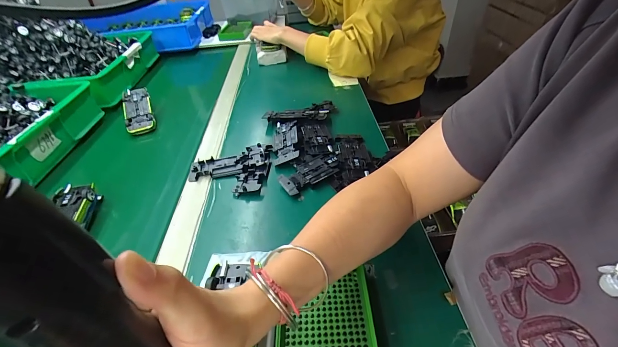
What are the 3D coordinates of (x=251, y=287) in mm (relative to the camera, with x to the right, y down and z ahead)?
(-40, 80, 206)

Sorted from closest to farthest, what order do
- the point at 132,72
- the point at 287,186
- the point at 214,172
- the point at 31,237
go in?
the point at 31,237 → the point at 287,186 → the point at 214,172 → the point at 132,72

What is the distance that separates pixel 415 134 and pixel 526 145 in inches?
27.66

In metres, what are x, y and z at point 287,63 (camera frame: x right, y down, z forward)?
(-0.060, -0.310, 0.830)

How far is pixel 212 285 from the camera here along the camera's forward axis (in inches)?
11.14

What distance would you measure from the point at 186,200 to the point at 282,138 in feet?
0.62

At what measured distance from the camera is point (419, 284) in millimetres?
325

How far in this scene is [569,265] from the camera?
0.17 metres

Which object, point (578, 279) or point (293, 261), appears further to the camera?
point (293, 261)

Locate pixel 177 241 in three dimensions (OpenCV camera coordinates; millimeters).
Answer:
(-174, 90, 388)

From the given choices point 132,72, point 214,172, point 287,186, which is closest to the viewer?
point 287,186

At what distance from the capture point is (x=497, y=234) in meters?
0.20

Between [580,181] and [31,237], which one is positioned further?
[580,181]

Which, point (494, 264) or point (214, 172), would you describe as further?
point (214, 172)

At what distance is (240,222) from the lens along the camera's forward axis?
0.41 metres

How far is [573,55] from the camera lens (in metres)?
0.20

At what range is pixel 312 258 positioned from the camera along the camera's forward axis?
0.776 feet

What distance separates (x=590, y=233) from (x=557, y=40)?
0.438 ft

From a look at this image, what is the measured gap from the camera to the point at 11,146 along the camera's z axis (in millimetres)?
454

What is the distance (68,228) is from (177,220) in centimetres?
32.3

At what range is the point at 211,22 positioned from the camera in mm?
1167

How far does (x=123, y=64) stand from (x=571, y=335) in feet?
3.08
